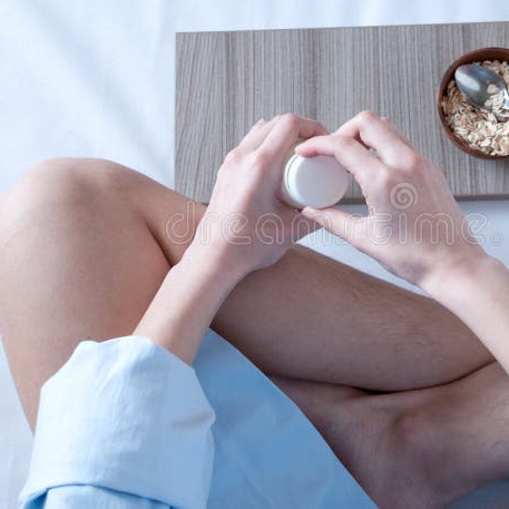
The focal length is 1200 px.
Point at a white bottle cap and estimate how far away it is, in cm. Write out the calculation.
Location: (314, 182)
Edge pixels: (282, 182), (349, 180)
Size in pixels = √((349 − 282)² + (182 − 180)²) = 67 px
Actual size ≈ 5.2 cm
Distance = focal length × actual size ÷ size in pixels = 1200 × 5.2 ÷ 67 = 93.1 cm
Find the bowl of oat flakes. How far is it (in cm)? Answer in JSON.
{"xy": [493, 118], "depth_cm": 115.9}
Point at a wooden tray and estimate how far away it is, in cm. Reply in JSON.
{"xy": [407, 97], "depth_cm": 121.7}
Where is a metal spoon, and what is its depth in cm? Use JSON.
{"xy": [479, 96], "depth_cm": 114.6}
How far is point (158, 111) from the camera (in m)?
1.25
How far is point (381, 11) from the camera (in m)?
1.27
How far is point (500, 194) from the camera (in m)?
1.20
